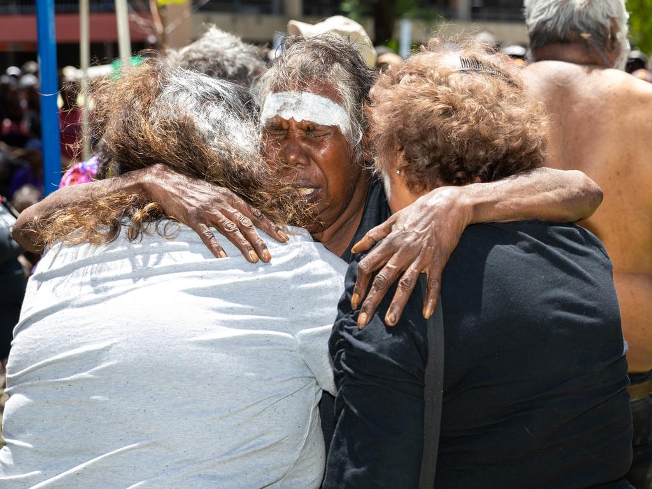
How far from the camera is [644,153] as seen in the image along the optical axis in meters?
2.47

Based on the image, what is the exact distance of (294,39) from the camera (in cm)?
226

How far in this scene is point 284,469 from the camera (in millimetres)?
1446

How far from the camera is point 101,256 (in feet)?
4.96

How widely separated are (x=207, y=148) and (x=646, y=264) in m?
1.65

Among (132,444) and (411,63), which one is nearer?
(132,444)

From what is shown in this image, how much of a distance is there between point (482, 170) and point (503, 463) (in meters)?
0.57

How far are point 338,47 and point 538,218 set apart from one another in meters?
0.98

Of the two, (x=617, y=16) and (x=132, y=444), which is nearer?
(x=132, y=444)

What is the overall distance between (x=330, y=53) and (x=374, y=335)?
3.74 feet

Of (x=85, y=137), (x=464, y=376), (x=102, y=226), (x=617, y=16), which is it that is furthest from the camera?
(x=617, y=16)

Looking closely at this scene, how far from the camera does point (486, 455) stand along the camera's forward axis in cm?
132

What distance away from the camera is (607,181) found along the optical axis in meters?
2.47

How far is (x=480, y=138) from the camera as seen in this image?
143 centimetres

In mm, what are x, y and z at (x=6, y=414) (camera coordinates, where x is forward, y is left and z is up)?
(1533, 658, -351)

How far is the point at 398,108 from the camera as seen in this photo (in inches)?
59.2

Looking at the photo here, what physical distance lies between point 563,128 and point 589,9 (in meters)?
0.46

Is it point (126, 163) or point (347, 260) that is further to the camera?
point (347, 260)

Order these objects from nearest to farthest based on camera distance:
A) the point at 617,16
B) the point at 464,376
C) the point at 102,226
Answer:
the point at 464,376 → the point at 102,226 → the point at 617,16

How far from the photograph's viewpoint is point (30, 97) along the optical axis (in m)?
9.10

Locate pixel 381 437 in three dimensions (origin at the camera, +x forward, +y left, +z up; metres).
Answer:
(1.25, -0.09, -0.32)

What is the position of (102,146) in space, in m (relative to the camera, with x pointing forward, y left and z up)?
(1.93, 0.58, 0.26)

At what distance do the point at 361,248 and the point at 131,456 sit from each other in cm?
57
